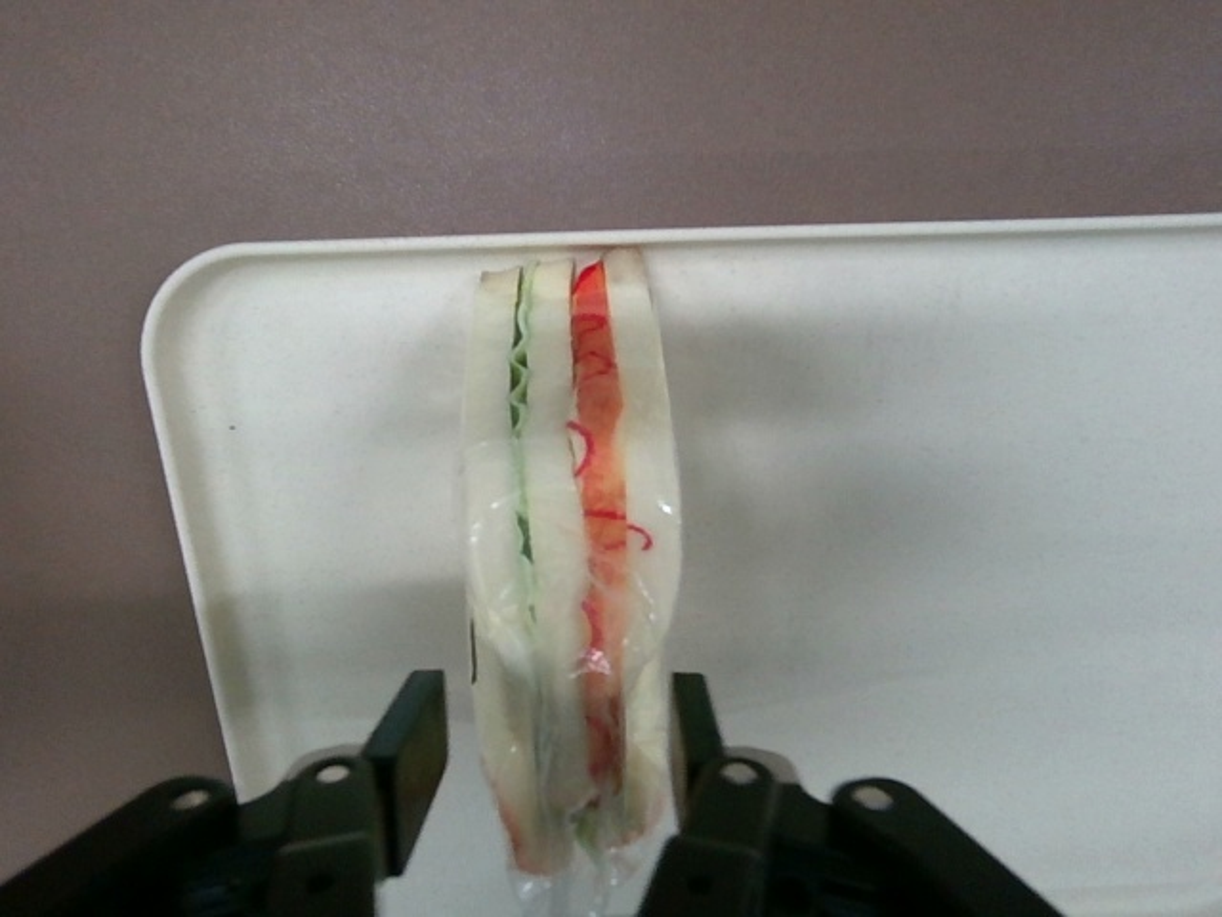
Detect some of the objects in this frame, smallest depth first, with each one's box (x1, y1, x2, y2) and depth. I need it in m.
1. wrapped sandwich: [464, 250, 680, 888]; 0.159 m
2. white tray: [143, 216, 1222, 917]; 0.235 m

